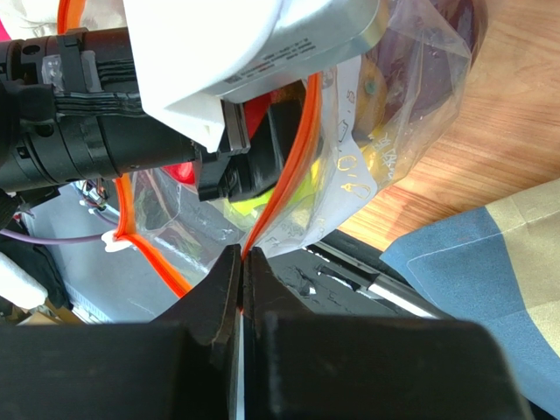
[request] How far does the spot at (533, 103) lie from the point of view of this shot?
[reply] 25.3 centimetres
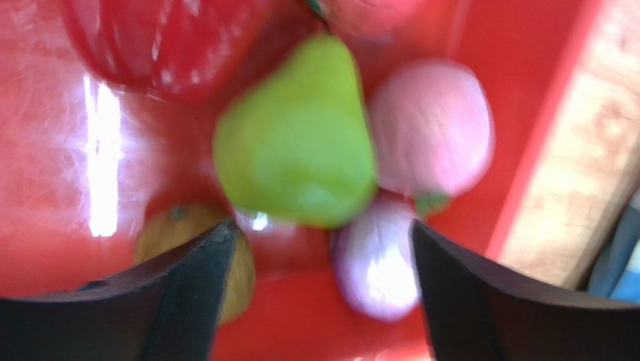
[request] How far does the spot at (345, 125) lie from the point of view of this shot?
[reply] 11.7 centimetres
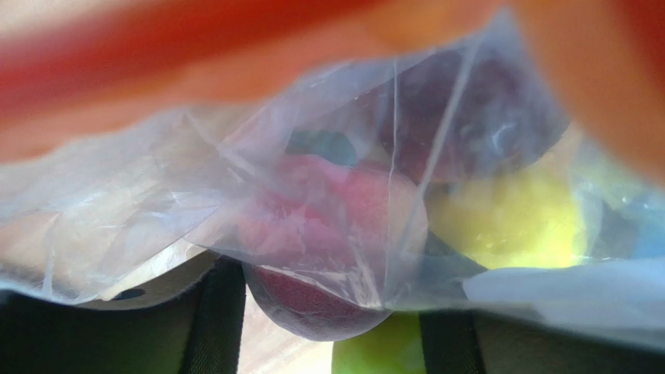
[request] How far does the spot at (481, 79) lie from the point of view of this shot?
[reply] 16.8 centimetres
